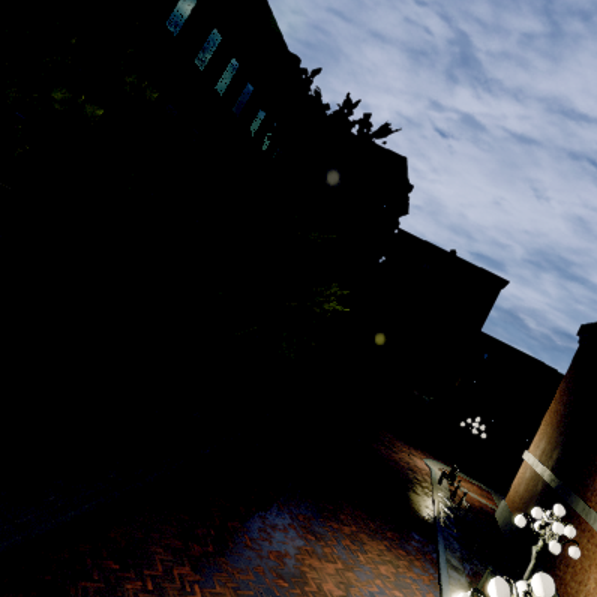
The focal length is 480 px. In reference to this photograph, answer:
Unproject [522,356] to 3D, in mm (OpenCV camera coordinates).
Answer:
(20262, 5057, 40938)

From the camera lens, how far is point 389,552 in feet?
45.4

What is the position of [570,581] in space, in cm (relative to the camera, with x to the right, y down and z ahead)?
(805, 823, 1362)

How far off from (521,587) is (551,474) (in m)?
15.4

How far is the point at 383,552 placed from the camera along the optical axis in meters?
13.7

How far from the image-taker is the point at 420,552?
48.8 ft

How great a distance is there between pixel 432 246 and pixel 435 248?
0.32m

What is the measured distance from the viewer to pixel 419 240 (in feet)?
146

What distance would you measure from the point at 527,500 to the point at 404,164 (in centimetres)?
1895

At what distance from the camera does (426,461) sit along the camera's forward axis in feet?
91.5

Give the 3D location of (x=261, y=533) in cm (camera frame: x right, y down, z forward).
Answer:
(-72, 536, 1166)

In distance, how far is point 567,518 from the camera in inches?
613

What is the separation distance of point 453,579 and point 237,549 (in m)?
7.09

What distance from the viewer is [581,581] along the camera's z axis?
42.8 ft

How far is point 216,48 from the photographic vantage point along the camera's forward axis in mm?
16394

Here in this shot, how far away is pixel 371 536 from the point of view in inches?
565
